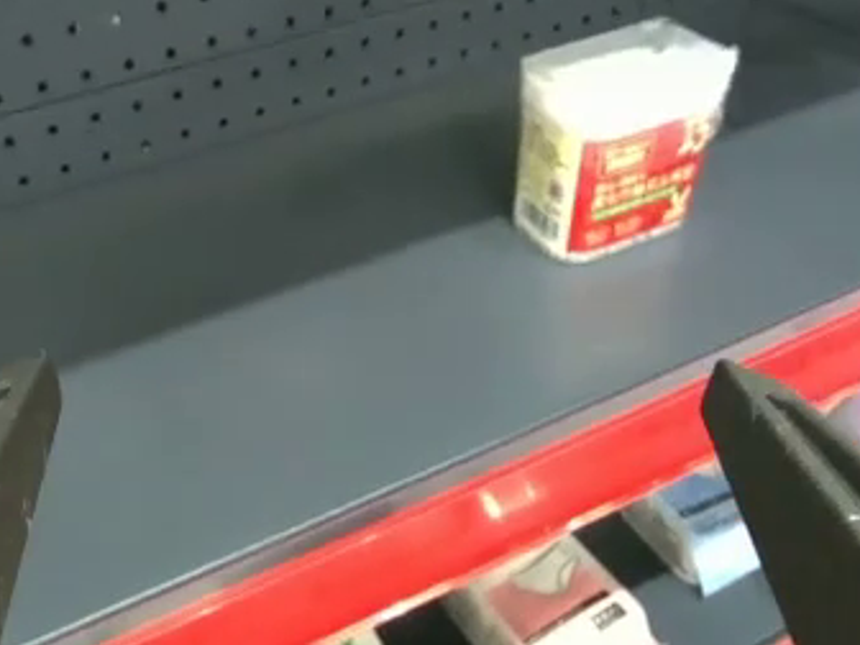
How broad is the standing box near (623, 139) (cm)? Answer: 8.0 cm.
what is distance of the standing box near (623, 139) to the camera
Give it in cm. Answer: 34.5 cm.
